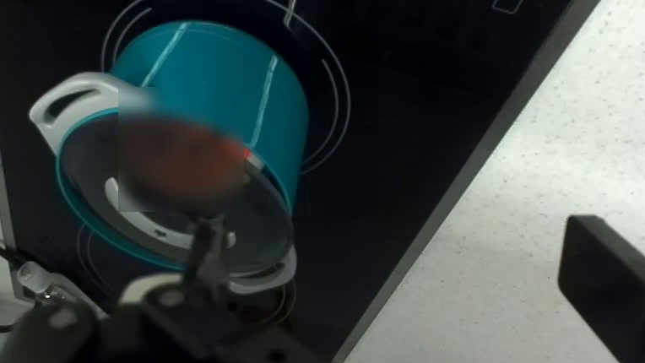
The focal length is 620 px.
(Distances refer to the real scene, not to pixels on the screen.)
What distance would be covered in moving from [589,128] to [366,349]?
0.935 feet

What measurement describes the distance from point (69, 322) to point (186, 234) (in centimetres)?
19.3

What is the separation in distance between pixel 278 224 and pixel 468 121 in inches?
4.69

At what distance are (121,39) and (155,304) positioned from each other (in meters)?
0.242

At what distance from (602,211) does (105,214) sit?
0.905ft

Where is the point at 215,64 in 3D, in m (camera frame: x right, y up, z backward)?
(-0.048, 0.052, -0.273)

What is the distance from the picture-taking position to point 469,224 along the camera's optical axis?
1.299 ft

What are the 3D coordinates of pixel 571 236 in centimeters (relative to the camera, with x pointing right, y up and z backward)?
(6.2, -1.4, -16.1)

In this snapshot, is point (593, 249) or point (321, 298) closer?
point (593, 249)

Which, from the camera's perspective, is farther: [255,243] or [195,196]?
[255,243]

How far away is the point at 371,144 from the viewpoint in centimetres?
35.4

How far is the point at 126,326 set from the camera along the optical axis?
112 millimetres

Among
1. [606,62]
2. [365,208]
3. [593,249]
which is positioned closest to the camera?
[593,249]

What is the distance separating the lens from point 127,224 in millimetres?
298

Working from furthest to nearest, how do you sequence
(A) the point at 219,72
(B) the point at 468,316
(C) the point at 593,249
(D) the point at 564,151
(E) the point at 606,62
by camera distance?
(B) the point at 468,316, (D) the point at 564,151, (E) the point at 606,62, (A) the point at 219,72, (C) the point at 593,249

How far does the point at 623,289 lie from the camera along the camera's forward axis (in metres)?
0.137

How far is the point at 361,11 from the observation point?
0.293m

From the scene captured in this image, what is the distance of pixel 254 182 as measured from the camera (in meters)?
0.265

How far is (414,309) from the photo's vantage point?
478 millimetres

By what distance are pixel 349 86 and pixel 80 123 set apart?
0.457ft

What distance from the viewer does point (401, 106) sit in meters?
0.331

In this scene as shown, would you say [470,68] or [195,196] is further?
[470,68]

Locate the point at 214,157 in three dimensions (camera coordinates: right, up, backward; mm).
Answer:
(-46, 10, -258)
